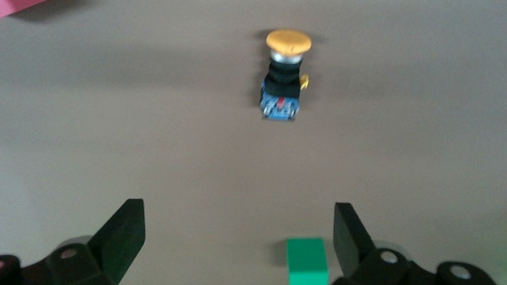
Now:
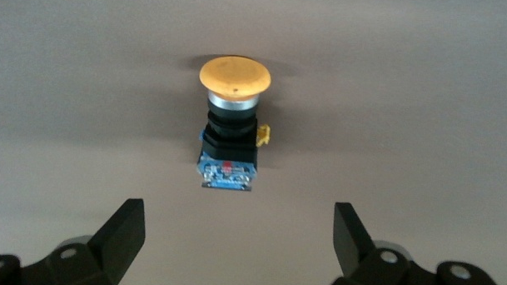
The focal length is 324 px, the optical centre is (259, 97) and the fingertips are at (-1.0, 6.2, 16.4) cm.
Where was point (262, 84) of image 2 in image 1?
[307, 46]
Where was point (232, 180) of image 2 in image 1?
[282, 113]
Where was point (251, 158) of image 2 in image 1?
[296, 96]
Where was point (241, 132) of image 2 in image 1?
[290, 78]
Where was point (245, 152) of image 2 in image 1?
[292, 92]
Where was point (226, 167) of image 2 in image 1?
[280, 102]
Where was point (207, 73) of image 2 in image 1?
[273, 38]
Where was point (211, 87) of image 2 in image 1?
[276, 47]
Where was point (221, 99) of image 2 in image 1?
[280, 56]
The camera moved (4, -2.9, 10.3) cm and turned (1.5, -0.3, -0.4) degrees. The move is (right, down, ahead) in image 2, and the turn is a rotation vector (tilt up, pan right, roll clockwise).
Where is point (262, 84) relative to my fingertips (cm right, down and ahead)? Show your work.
Same point in image 1: (307, 46)
Lens distortion: small
Corrected for the turn = (307, 46) rotated by (-1.5, 0.3, 0.4) degrees = (309, 55)
Parallax in x = 309 - 262 = 47 px
Pixels from centre = 309 - 259 = 50 px
Depth = (focal length * move right - pixels from centre * move ahead) / parallax = (324 * 4 - 50 * 10.3) / 47 = (1296 - 515) / 47 = 781 / 47 = 16.6 cm
Right of the camera = (x - centre x) * depth / focal length = (262 - 259) * 16.6 / 324 = 0.2 cm
Down from the camera = (y - centre y) * depth / focal length = (84 - 97) * 16.6 / 324 = -0.7 cm
Offset = (right, down, depth) - fingertips = (0.2, -0.7, 16.6) - (-1.0, 6.2, 16.4) = (1.2, -6.9, 0.2) cm
Would the fingertips close on that exact spot? no
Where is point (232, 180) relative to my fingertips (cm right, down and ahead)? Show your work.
Same point in image 1: (282, 113)
Lens distortion: small
Corrected for the turn = (282, 113) rotated by (-1.5, 0.3, 0.4) degrees = (284, 122)
Parallax in y = 122 - 180 = -58 px
Pixels from centre = 122 - 97 = 25 px
Depth = (focal length * move down - pixels from centre * move ahead) / parallax = (324 * (-2.9) - 25 * 10.3) / (-58) = (-939.6 - 257.5) / (-58) = -1197.1 / (-58) = 20.6 cm
Right of the camera = (x - centre x) * depth / focal length = (232 - 259) * 20.6 / 324 = -1.7 cm
Down from the camera = (y - centre y) * depth / focal length = (180 - 97) * 20.6 / 324 = 5.3 cm
Offset = (right, down, depth) - fingertips = (-1.7, 5.3, 20.6) - (-1.0, 6.2, 16.4) = (-0.7, -0.9, 4.2) cm
Would the fingertips close on that exact spot? no
